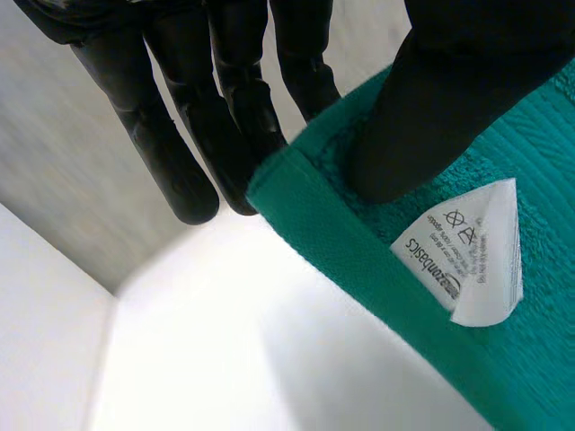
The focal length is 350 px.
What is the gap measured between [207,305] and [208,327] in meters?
0.044

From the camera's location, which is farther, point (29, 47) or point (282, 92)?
point (282, 92)

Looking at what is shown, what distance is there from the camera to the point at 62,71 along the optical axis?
559mm

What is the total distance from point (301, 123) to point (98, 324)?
0.524 metres

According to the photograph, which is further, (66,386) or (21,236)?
(21,236)

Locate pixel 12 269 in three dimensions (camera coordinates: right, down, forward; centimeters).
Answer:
(-39.9, 7.4, 50.4)

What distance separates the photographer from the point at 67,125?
1.926 feet

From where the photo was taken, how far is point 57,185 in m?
0.612

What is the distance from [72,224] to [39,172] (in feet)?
0.338

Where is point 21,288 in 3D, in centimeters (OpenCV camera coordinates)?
(-37.9, 10.0, 49.5)

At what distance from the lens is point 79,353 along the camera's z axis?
50.2 centimetres

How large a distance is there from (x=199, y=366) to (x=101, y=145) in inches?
16.83

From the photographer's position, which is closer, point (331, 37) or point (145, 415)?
point (145, 415)

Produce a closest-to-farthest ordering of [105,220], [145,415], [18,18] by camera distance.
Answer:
[145,415]
[18,18]
[105,220]

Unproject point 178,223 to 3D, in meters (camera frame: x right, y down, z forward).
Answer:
(-0.220, 0.009, 0.706)

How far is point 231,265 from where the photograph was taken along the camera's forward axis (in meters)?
0.541

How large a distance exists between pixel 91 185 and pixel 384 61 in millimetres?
625

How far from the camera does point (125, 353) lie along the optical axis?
0.513 meters

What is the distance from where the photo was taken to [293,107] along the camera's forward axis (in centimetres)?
70.1

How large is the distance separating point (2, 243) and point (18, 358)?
20.0 cm

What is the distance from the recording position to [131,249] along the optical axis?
0.693 metres

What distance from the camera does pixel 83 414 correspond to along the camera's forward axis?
1.434 ft

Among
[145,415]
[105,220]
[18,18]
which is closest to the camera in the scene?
[145,415]
